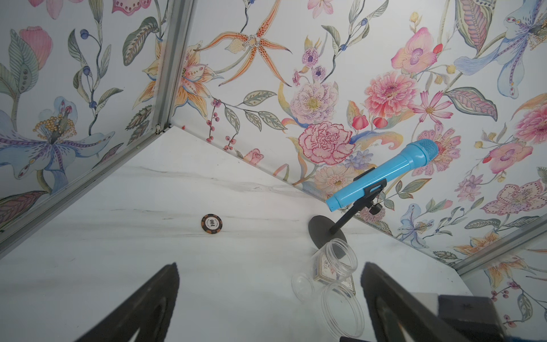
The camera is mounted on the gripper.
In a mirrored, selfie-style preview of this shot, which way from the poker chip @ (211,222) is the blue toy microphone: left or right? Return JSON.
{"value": "left"}
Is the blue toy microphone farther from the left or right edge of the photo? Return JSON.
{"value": "left"}
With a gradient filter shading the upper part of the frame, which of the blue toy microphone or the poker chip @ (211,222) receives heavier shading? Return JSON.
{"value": "the blue toy microphone"}
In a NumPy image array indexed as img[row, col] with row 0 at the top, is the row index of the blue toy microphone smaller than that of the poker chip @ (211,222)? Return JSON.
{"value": "yes"}
